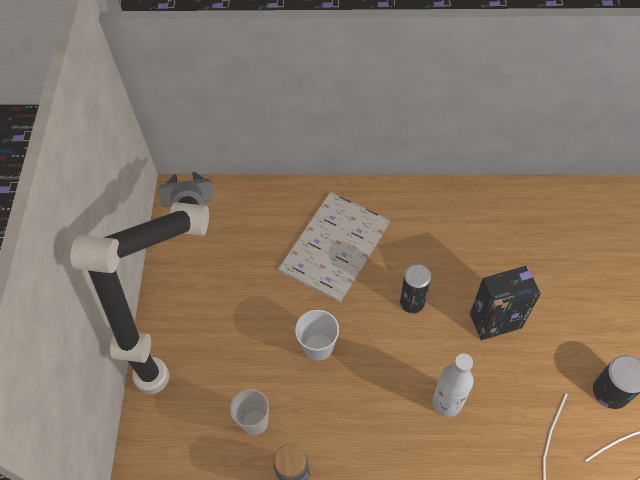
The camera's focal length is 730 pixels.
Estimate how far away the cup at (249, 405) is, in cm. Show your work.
Actual size ~ 8.1 cm
Edge pixels: (249, 389), (249, 433)
Size in the image = 433 - 389 = 44 px
Distance = focal length * actual size / size in the image = 730 * 8.1 / 44 = 134.4 cm
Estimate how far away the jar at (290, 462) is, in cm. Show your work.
Actual size ~ 6.1 cm
Edge pixels: (273, 462), (307, 462)
Size in the image = 307 - 273 = 34 px
Distance = focal length * actual size / size in the image = 730 * 6.1 / 34 = 131.0 cm
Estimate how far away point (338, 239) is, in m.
1.65
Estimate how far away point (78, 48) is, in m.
1.23
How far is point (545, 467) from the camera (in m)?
1.39
